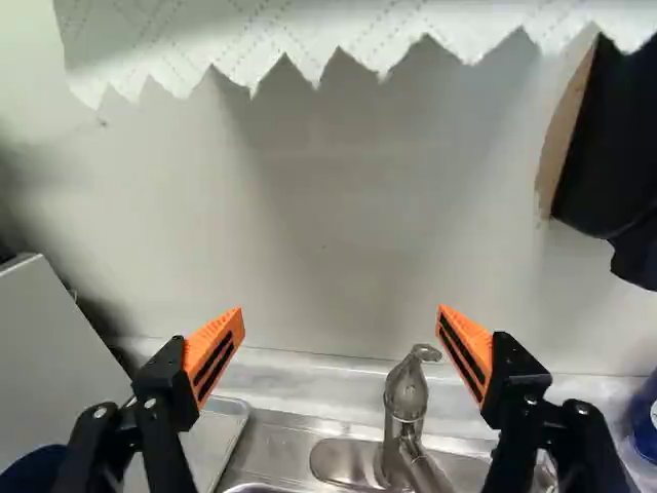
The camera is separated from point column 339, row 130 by 25cm.
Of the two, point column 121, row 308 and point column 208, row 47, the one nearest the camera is point column 208, row 47.
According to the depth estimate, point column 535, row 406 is 10cm from the camera.
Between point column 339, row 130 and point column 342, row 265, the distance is 16cm.
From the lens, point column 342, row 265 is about 33cm away.
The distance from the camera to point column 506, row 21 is 6cm.
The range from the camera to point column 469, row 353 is 13cm.
